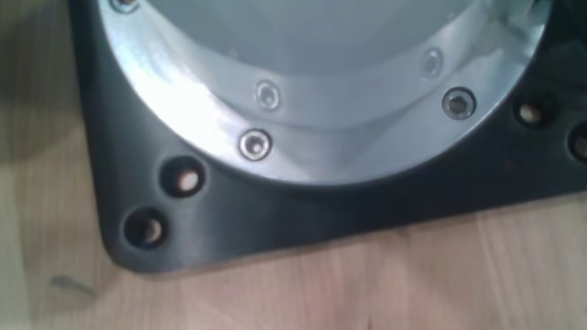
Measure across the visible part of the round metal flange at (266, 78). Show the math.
Physical span ~ 9.9 cm
Opposite edges: (124, 73), (512, 88)
Span in pixels = sqrt((512 - 124)**2 + (88 - 73)**2) = 388 px
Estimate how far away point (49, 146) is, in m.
0.19
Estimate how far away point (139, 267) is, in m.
0.18
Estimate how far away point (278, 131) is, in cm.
15.1
